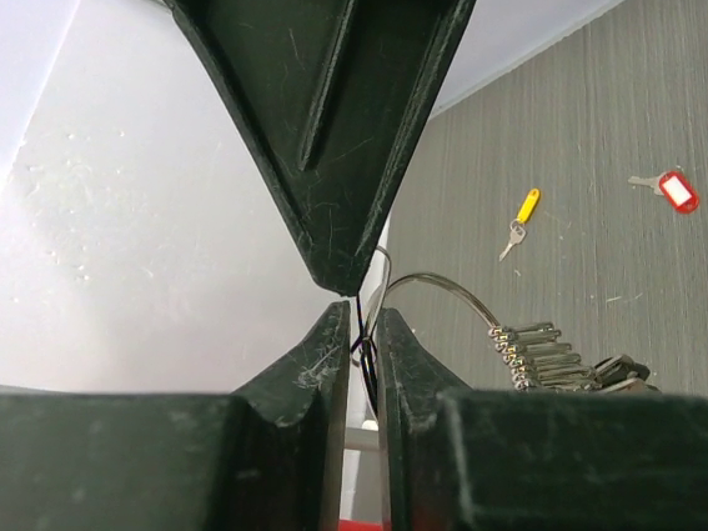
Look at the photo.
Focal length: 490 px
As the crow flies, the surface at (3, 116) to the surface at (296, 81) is 0.696 meters.
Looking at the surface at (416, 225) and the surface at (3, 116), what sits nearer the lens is the surface at (3, 116).
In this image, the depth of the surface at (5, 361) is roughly 0.597 meters.
